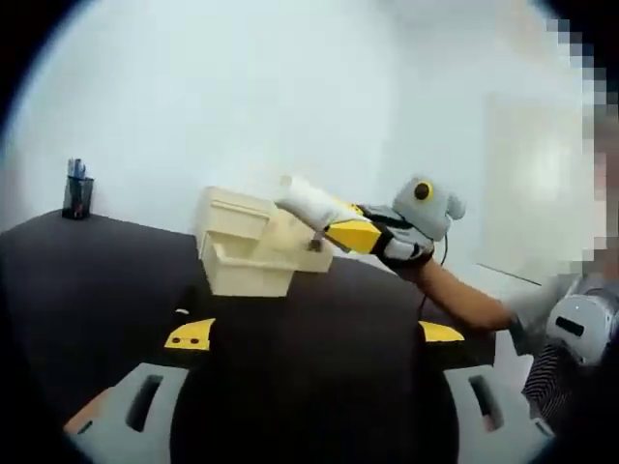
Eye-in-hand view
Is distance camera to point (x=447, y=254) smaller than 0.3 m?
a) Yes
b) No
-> b)
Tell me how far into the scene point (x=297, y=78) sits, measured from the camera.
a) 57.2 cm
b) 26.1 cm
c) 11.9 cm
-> a)
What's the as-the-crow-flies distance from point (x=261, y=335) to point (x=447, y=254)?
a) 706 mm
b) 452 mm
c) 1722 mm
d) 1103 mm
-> a)
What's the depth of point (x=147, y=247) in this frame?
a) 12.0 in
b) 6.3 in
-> a)
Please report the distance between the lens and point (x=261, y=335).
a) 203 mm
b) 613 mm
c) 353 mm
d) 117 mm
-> a)
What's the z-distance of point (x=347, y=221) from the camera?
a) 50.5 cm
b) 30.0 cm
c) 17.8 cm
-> c)
